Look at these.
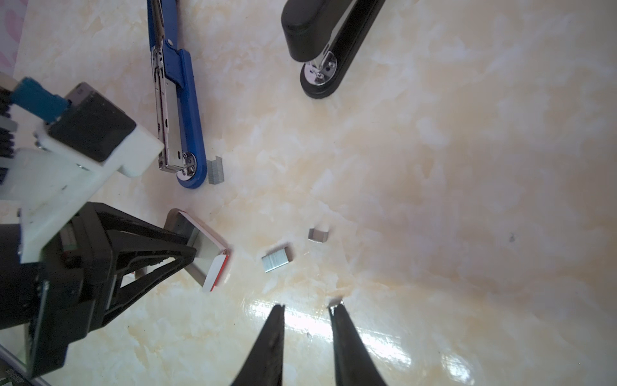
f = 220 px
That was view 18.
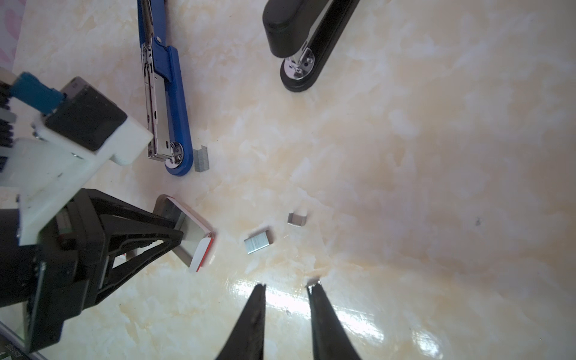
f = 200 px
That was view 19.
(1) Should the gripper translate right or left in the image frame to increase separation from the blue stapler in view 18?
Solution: right
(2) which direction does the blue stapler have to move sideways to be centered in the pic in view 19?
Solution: right
